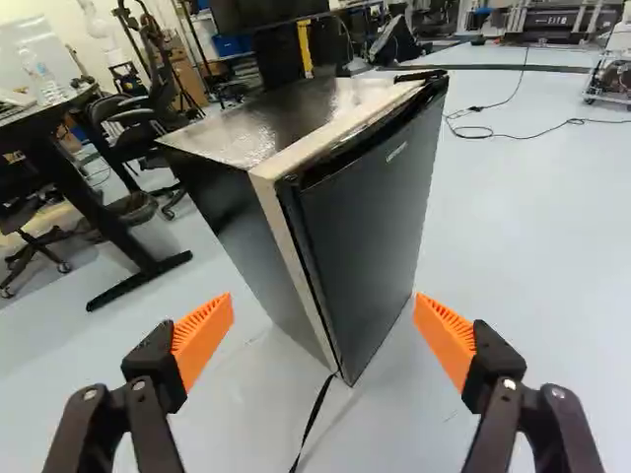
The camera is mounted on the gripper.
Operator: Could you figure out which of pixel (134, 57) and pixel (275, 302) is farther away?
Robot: pixel (134, 57)
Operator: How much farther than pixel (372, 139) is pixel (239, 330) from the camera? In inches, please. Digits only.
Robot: 25.7
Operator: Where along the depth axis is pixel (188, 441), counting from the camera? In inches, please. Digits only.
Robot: 29.7
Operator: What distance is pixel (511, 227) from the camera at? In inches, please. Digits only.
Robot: 47.1
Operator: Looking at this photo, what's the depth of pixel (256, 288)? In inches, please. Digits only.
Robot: 28.5
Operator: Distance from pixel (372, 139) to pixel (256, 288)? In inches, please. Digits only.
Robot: 21.5
